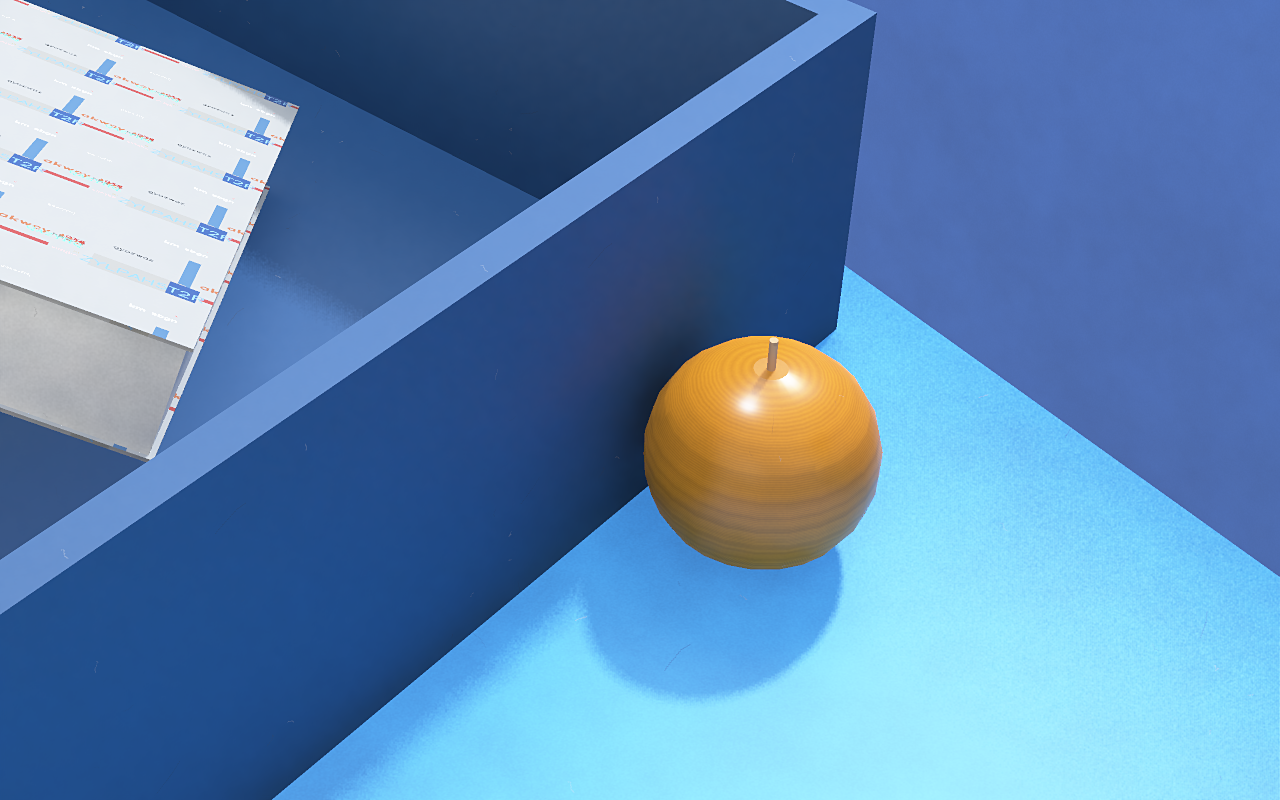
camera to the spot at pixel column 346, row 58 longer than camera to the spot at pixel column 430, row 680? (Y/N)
Y
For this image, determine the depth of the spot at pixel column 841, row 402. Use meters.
roughly 0.587 m
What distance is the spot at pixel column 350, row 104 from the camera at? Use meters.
roughly 0.790 m
